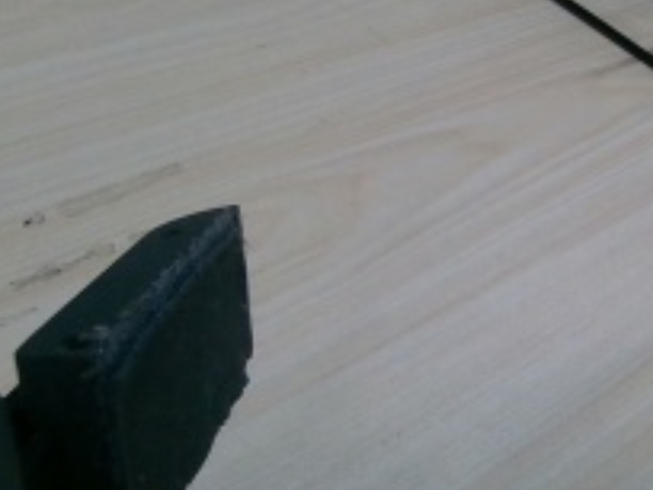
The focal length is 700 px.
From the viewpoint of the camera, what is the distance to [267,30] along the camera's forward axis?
31.4cm

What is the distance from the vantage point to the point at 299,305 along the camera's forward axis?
0.213 metres

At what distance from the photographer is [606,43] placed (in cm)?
29.7

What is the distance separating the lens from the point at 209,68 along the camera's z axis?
296mm

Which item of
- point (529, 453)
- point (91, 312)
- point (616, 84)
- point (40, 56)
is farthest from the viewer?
point (40, 56)

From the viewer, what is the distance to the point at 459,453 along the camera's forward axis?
0.178 meters

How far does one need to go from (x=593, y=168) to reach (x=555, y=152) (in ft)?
0.051

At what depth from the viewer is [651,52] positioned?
0.290 meters

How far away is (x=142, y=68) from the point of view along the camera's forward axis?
29.9 cm

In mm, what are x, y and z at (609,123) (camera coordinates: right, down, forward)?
(112, -48, 260)

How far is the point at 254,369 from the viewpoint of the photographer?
200 millimetres

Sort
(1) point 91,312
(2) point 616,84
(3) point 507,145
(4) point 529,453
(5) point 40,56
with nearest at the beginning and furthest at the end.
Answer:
(1) point 91,312 → (4) point 529,453 → (3) point 507,145 → (2) point 616,84 → (5) point 40,56

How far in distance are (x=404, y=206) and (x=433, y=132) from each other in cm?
4.1

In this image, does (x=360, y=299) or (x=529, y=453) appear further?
(x=360, y=299)

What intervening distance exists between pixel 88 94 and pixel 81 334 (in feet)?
0.777

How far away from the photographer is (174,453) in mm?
81

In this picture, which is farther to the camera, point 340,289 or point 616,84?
point 616,84

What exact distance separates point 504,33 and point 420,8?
4.3 centimetres

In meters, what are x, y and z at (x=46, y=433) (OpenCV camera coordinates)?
(-0.026, 0.018, 0.072)

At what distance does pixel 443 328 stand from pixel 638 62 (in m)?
0.169

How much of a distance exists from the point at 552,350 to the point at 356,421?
0.059 metres

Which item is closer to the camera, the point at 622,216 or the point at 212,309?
the point at 212,309

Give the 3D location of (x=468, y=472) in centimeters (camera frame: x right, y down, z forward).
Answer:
(3.6, 5.7, 17.5)
